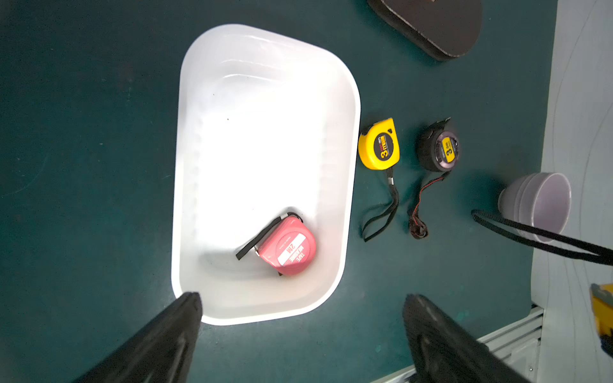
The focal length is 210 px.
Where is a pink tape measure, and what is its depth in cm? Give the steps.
Pixel: (288, 248)
Edge pixels: (262, 230), (300, 272)
Span in pixels = √((300 - 262)² + (272 - 230)²) = 57 px
True span ≈ 6.6 cm
Depth = focal length × true span / span in pixels = 210 × 6.6 / 57 = 24.3 cm
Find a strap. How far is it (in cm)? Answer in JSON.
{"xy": [277, 220], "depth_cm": 25.9}
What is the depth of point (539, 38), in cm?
39.5
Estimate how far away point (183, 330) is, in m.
0.08
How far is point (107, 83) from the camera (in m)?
0.20
